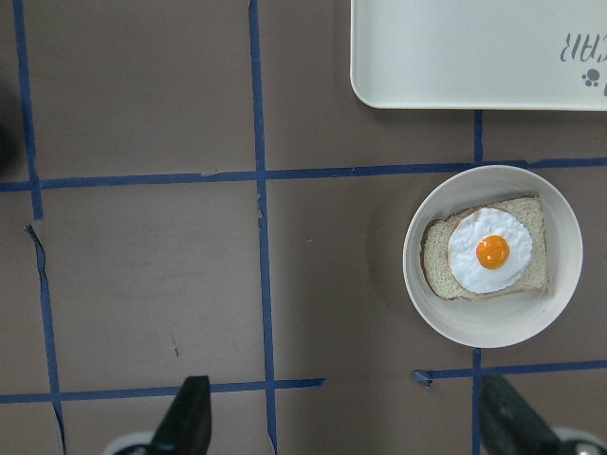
**To reach the bread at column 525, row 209, how far do I go left or right, up or down, forward or back?
A. right 8.8 inches; down 1.7 inches; forward 12.8 inches
B. left 8.8 inches; up 1.7 inches; forward 12.8 inches
C. right 8.8 inches; up 1.7 inches; forward 12.8 inches
D. left 8.8 inches; down 1.7 inches; forward 12.8 inches**
C. right 8.8 inches; up 1.7 inches; forward 12.8 inches

**How far would my fingertips travel in a straight line to get to the plate at column 506, row 319?
A. 15.8 inches
B. 32.4 inches**
A. 15.8 inches

